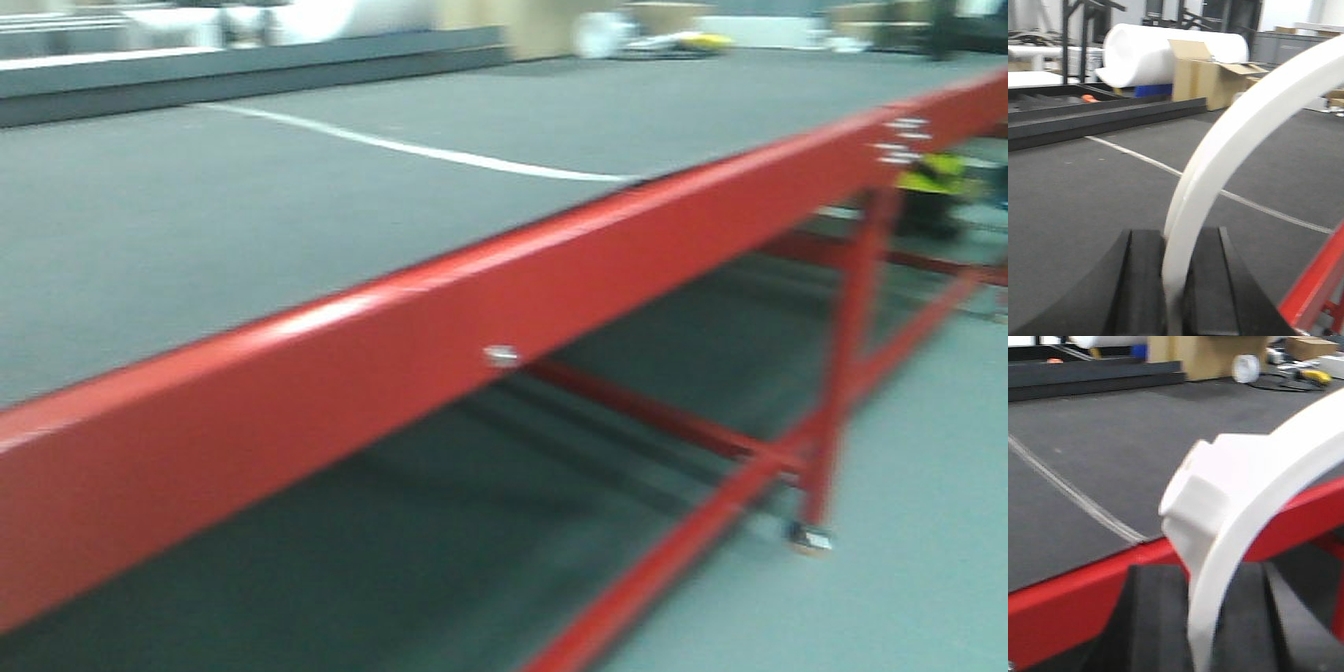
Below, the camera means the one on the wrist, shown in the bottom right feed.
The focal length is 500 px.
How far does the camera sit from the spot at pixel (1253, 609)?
Depth: 10.1 centimetres.
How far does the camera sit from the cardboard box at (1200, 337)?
Depth: 166.1 centimetres.
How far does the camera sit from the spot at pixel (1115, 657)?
Depth: 9.0 centimetres.
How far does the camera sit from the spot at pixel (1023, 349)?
Depth: 230.0 centimetres.
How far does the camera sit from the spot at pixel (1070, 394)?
Depth: 152.3 centimetres.
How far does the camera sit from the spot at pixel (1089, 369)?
Depth: 148.0 centimetres.
